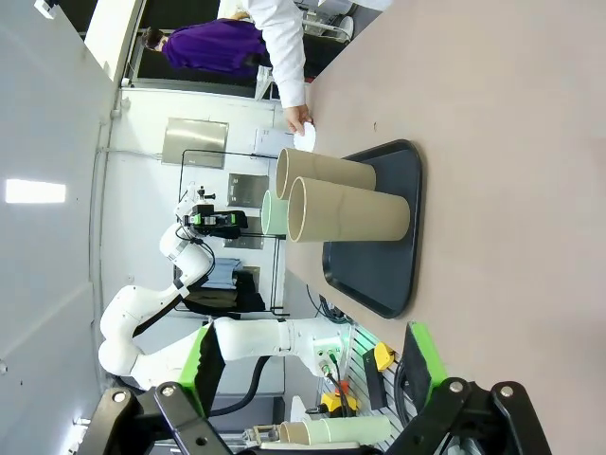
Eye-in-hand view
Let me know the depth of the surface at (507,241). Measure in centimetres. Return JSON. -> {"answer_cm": 30.0}
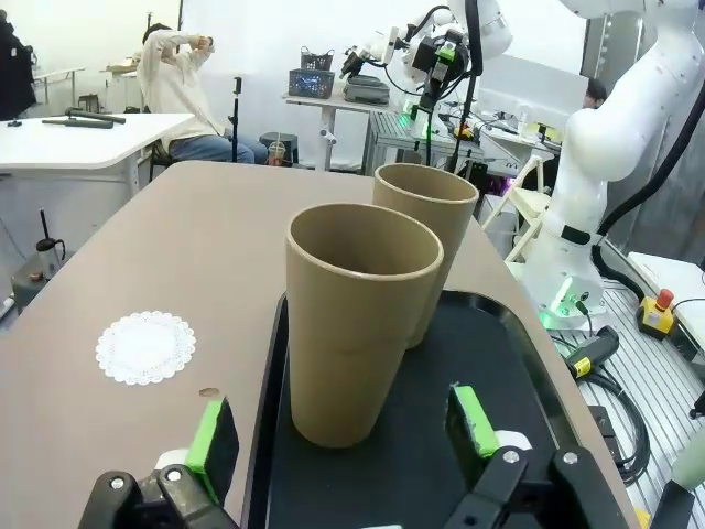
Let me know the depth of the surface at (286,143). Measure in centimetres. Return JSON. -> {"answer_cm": 256.4}
